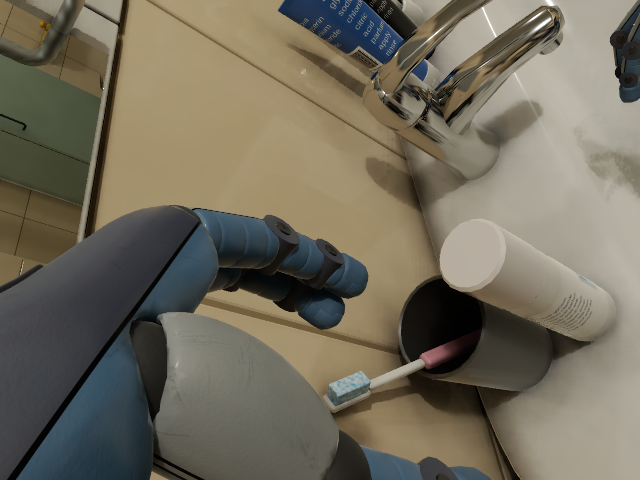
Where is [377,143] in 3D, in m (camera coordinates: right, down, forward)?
(0.061, -0.103, 0.553)

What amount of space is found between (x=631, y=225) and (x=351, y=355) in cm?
25.7

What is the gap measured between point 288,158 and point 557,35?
22.1cm

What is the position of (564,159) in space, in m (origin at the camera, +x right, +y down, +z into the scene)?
(0.205, -0.068, 0.434)

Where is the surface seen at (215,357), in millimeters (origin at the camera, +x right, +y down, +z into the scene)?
(-16, 18, 79)

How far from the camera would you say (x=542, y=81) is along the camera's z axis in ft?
1.68

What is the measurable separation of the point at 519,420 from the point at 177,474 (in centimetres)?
37.3

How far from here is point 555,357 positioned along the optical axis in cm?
38.6

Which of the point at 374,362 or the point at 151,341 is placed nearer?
the point at 151,341

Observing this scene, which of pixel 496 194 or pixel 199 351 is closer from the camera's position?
pixel 199 351

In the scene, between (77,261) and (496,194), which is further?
(496,194)

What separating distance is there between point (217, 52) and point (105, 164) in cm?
18.2

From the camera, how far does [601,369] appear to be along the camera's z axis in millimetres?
360

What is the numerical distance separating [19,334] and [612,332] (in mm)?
387

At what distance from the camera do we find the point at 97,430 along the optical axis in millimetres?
62

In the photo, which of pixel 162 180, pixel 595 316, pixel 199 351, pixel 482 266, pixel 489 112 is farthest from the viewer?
pixel 489 112

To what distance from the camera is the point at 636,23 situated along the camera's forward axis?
33.4 centimetres

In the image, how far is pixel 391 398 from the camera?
0.35m

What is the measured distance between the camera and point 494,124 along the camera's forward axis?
1.628 feet

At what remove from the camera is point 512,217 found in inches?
17.71

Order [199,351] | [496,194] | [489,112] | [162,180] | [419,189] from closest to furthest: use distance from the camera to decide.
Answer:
1. [199,351]
2. [162,180]
3. [496,194]
4. [489,112]
5. [419,189]

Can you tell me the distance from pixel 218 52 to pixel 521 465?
0.40m

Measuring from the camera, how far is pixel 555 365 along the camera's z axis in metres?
0.38
